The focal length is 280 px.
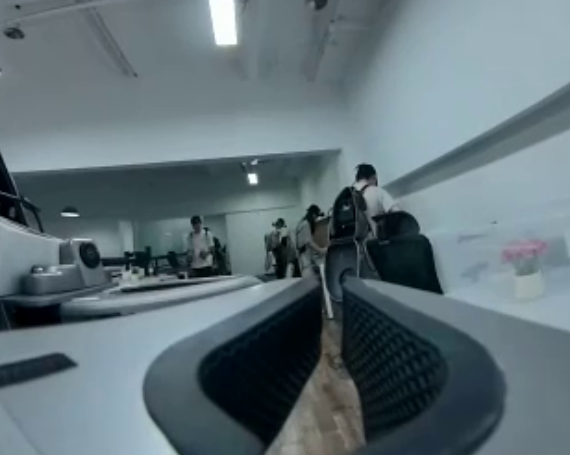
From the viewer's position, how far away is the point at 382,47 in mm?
2160

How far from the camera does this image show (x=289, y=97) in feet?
11.110

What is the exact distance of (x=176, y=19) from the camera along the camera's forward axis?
7.611ft

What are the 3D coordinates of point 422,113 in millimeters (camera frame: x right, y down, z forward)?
(1047, -829, 1821)

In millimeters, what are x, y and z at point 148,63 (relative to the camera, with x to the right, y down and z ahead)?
(-1821, -1947, 3034)

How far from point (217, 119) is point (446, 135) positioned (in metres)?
2.726

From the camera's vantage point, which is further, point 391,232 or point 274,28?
point 274,28

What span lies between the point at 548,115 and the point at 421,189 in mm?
1422

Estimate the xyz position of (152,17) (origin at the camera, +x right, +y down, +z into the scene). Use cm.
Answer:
(-147.5, -203.1, 226.0)

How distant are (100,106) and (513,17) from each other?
434.3cm

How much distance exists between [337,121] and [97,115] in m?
3.212

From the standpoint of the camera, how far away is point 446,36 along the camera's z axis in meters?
1.304

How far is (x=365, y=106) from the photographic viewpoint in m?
2.829

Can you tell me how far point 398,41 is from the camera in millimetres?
1866

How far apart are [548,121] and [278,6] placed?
2.539m

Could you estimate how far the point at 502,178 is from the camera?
1.365 meters

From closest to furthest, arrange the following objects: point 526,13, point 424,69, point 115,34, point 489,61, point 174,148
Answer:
point 526,13
point 489,61
point 424,69
point 115,34
point 174,148

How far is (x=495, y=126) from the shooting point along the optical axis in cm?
117.8

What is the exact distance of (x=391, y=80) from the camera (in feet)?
7.042

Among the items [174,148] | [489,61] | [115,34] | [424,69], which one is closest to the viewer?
[489,61]

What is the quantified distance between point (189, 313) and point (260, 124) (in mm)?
3553

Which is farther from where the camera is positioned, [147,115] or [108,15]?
[147,115]

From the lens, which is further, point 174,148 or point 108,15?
point 174,148
